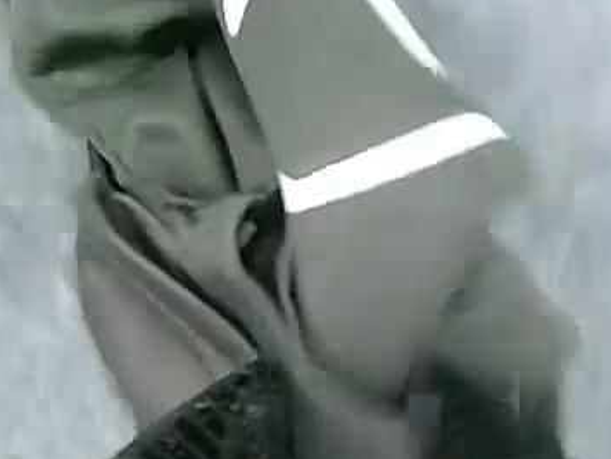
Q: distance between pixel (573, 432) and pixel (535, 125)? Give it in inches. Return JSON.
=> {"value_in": 4.6}
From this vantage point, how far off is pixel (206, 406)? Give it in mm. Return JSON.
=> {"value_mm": 119}
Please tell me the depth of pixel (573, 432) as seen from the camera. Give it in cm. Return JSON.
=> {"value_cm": 29.0}
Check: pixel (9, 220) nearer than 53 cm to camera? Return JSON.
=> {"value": true}
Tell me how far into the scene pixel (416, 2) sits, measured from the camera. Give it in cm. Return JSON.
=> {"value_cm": 25.3}
